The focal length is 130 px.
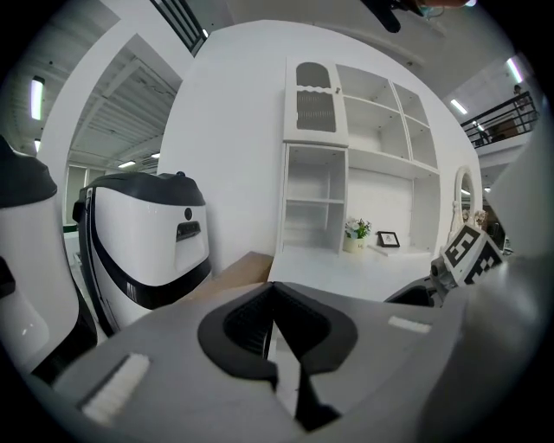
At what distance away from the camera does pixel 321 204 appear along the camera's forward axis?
2.544 feet

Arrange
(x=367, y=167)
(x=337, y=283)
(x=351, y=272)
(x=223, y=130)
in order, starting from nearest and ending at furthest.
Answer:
(x=337, y=283) → (x=351, y=272) → (x=367, y=167) → (x=223, y=130)

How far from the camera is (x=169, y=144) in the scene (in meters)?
0.871

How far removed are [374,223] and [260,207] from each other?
29.97 inches

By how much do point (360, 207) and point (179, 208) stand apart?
977 mm

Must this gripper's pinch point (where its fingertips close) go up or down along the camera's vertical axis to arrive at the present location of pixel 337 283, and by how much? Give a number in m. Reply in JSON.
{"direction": "down", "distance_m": 0.133}

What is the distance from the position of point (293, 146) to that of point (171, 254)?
0.658 m

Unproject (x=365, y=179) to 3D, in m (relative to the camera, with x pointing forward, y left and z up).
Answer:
(0.735, -0.600, 0.264)

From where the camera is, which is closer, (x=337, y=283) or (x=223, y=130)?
(x=337, y=283)

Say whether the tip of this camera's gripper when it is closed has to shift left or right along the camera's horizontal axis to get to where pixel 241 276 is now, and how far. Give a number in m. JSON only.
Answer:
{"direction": "left", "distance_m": 0.142}

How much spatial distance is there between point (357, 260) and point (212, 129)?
4.035 feet

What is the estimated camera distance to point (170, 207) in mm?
394

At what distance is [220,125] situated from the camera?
2.613 feet

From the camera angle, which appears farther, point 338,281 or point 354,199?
point 354,199

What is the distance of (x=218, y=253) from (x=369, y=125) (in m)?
1.381

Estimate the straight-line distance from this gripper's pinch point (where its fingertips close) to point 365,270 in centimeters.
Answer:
47.2

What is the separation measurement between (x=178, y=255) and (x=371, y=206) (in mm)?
1089

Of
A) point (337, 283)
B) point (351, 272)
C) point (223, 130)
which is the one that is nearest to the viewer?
point (337, 283)

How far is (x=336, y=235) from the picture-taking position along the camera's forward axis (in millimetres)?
598

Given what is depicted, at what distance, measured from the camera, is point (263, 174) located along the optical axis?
78.5 cm

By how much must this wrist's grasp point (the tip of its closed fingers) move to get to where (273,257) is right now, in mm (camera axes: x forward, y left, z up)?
(659, 15, -175)

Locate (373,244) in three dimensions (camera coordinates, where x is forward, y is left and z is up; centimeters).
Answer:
(75.3, -67.3, -16.8)

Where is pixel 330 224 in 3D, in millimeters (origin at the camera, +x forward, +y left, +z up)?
(706, -317, -28)

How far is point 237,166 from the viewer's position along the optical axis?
80.3 cm

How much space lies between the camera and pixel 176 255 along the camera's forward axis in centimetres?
42.4

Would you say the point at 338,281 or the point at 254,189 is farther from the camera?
the point at 254,189

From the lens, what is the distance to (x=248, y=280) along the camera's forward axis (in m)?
0.472
